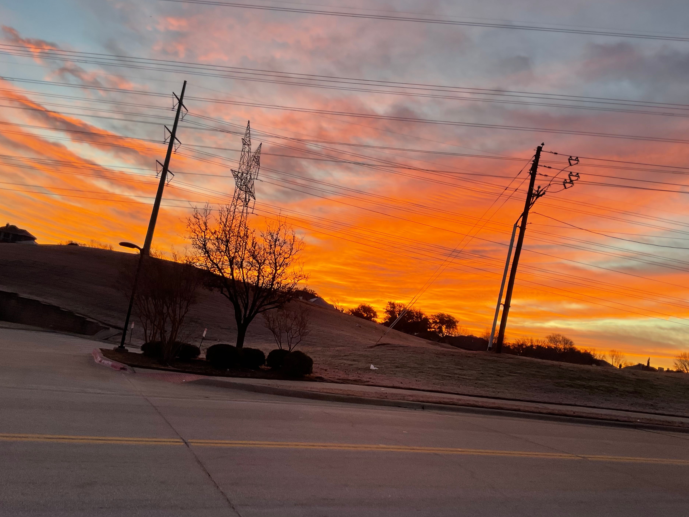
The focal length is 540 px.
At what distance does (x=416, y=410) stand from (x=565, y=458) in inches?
212

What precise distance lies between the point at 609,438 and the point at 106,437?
39.5 ft

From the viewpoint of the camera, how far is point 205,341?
4138 centimetres

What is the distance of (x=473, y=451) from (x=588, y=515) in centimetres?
311

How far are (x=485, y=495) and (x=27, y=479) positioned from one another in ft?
16.7

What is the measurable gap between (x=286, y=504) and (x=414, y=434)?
5623mm

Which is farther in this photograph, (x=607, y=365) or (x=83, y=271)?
(x=607, y=365)

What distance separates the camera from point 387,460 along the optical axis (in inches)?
314

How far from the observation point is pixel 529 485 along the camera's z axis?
24.6 ft

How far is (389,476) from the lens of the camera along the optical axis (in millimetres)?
7078

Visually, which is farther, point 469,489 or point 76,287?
point 76,287

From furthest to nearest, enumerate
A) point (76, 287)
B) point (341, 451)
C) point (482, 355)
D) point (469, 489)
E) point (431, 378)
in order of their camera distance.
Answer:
point (76, 287) → point (482, 355) → point (431, 378) → point (341, 451) → point (469, 489)

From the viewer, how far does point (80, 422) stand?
314 inches

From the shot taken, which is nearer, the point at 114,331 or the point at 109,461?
the point at 109,461

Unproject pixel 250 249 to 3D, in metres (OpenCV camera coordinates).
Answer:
(-4.87, -0.45, 28.15)

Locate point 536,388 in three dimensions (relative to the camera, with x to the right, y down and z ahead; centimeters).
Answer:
(881, 598, 2498)

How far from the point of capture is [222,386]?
15265 millimetres

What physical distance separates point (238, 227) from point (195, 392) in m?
16.6

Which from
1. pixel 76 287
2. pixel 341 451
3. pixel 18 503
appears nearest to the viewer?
pixel 18 503

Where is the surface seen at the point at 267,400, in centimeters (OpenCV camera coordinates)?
(-189, 349, 1334)

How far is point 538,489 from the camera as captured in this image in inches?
289

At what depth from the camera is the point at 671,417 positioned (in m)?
20.9

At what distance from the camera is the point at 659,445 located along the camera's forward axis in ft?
44.4
